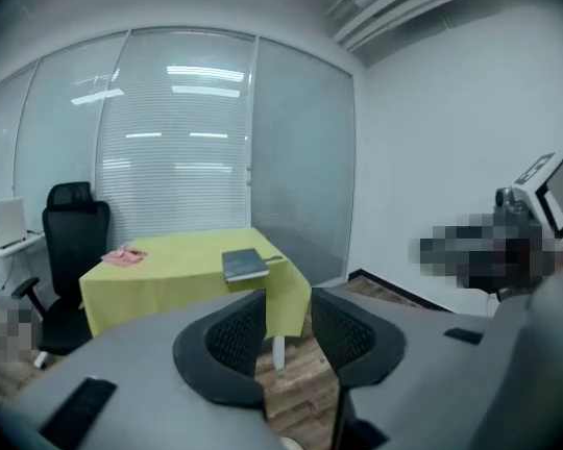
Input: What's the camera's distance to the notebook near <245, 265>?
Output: 52.8 centimeters.
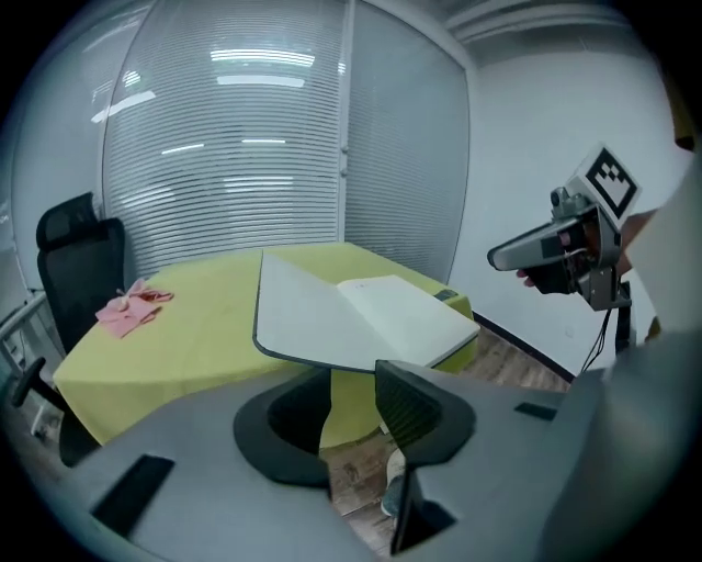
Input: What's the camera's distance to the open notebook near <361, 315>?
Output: 21.4 centimeters.
